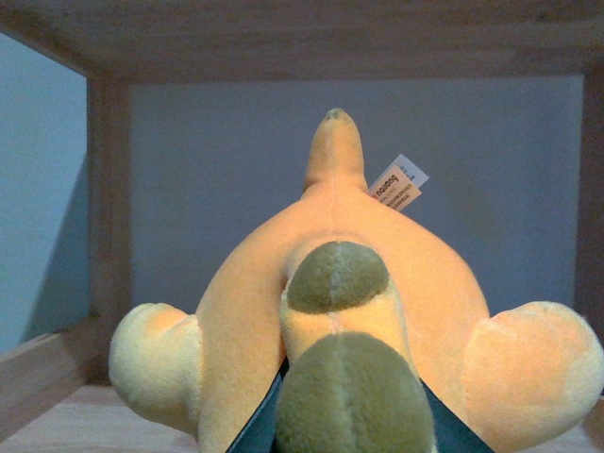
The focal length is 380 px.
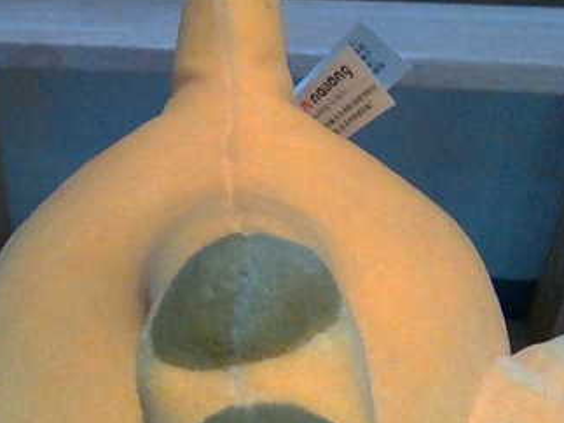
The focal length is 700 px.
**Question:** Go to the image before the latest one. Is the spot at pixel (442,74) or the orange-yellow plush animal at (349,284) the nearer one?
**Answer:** orange-yellow plush animal at (349,284)

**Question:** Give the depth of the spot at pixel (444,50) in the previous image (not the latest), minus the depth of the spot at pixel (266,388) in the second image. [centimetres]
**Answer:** 32.6

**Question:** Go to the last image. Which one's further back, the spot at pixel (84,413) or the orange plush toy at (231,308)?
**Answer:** spot at pixel (84,413)

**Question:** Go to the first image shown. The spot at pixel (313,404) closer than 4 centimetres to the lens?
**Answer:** Nope.

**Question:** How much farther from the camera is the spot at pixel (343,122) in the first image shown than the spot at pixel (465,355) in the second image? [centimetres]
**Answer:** 4.3

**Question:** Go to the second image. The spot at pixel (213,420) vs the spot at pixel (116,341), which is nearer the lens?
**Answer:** spot at pixel (213,420)

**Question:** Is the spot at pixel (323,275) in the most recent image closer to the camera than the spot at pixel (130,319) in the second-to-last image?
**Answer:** Yep.

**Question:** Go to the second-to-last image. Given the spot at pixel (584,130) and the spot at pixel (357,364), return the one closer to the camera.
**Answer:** spot at pixel (357,364)

